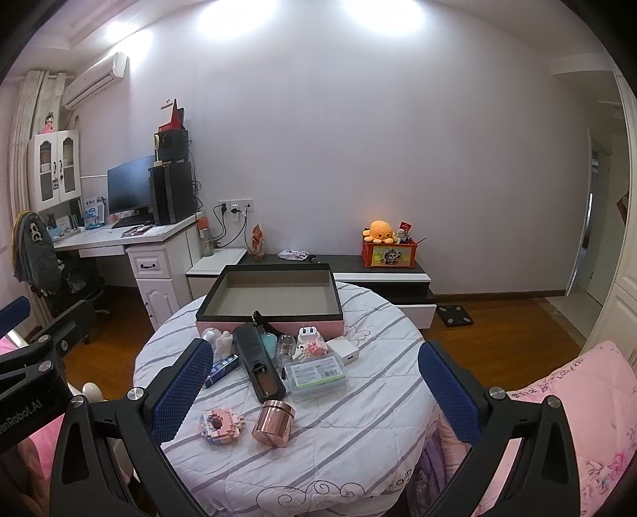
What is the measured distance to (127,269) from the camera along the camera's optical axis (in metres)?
1.82

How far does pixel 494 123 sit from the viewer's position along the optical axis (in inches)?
48.68

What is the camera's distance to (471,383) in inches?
2.65

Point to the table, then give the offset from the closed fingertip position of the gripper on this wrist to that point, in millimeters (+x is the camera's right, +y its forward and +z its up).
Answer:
(358, 418), offset (62, 168, -168)

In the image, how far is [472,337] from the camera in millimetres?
1427

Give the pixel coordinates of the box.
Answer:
(271, 314)

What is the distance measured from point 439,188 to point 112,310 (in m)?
2.86

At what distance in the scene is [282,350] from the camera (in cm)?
40.4

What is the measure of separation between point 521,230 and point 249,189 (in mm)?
2276

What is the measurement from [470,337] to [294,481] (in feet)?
5.49

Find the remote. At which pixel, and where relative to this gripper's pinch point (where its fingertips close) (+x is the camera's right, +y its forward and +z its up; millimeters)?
(259, 366), offset (-87, 230, -111)

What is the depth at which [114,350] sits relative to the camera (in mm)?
1245

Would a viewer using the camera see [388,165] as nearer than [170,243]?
No

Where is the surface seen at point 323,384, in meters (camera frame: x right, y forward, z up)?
(0.014, 0.332, -0.163)

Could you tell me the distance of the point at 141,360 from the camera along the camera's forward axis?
0.37 m

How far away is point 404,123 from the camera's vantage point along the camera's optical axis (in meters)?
1.32

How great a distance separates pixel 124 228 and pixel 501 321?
2.96 meters

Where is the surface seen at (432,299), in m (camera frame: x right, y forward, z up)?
(0.746, 1.409, -0.167)

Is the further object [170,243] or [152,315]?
[152,315]
